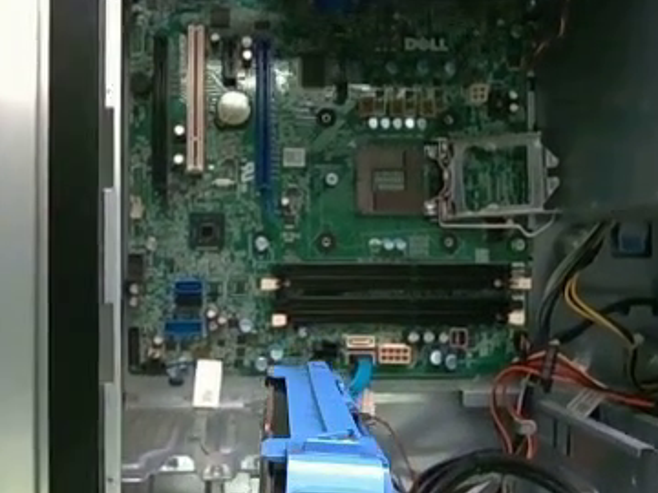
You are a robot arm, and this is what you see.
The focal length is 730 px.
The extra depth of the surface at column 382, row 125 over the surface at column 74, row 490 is 16.7 cm.
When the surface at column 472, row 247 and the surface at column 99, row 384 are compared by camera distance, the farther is the surface at column 472, row 247.
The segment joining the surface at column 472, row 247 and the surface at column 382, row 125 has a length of 9.2 cm.
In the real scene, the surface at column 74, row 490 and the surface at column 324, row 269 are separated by 20.5 cm, point to point.
